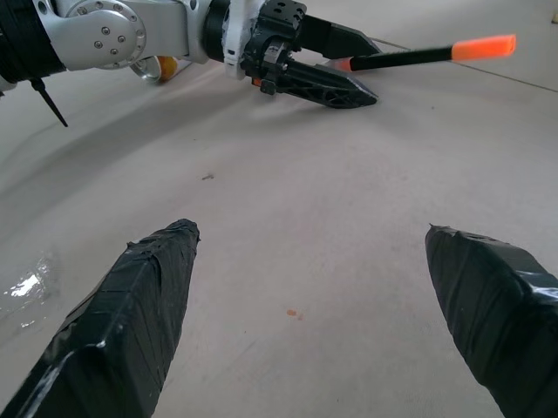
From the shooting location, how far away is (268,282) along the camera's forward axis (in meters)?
0.167

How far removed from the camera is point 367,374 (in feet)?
0.426

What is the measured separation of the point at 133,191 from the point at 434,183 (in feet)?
0.628

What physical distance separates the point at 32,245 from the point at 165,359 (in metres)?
0.200

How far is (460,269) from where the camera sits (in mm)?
81

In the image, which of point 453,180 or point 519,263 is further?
point 453,180

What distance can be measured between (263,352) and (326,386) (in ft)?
0.096

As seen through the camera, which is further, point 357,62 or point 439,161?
point 357,62

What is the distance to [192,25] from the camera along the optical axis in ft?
0.804

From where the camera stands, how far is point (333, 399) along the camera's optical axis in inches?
5.01

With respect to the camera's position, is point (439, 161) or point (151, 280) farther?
point (439, 161)

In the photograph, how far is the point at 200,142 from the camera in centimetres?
25.8

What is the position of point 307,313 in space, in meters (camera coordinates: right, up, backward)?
(0.014, -0.047, -0.152)

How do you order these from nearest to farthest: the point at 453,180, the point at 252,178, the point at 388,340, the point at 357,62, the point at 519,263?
1. the point at 519,263
2. the point at 388,340
3. the point at 453,180
4. the point at 252,178
5. the point at 357,62

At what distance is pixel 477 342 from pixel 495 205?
0.117 m

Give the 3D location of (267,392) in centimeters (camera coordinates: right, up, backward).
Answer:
(-0.3, -7.2, -13.4)

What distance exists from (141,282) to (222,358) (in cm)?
9.5

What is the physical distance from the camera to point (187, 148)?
258 millimetres

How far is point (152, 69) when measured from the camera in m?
0.326

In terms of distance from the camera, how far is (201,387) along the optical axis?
0.461 ft

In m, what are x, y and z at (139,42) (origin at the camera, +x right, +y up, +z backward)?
(-0.097, 0.119, -0.244)

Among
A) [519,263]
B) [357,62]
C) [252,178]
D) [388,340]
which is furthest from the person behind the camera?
[357,62]
